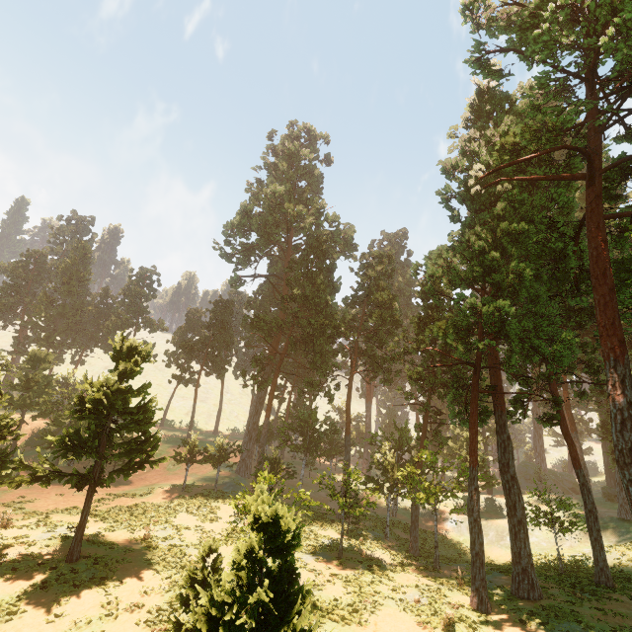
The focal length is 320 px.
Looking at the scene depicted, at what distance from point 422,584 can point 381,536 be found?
11122 mm

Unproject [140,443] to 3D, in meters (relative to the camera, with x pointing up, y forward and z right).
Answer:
(-7.19, 17.77, -9.85)

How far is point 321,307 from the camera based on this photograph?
3553cm

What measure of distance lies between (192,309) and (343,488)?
47.5m

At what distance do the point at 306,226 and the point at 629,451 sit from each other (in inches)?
1301

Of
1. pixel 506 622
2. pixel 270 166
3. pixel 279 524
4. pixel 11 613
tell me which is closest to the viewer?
pixel 279 524

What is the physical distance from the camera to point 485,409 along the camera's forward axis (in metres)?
19.6

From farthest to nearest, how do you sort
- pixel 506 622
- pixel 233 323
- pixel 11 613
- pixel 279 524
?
pixel 233 323
pixel 506 622
pixel 11 613
pixel 279 524

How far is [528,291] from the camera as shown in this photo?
17797 mm

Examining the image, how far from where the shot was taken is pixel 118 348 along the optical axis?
1828 cm

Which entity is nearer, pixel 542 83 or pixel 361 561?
pixel 542 83

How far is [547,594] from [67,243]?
91.4 m

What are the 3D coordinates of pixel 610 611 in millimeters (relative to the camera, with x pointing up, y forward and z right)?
(-13249, 14156, 13205)

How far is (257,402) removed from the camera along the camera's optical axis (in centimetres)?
4091

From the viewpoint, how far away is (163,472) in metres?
39.7

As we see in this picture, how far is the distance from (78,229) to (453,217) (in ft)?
275

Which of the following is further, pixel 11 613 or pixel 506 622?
pixel 506 622

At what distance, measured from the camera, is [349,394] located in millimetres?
34094

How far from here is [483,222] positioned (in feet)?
63.7

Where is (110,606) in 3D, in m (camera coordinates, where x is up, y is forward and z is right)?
(-11.99, 13.02, -8.49)

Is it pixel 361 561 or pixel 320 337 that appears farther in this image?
pixel 320 337

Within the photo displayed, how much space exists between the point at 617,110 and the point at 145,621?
102 ft

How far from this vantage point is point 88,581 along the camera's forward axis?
47.5ft
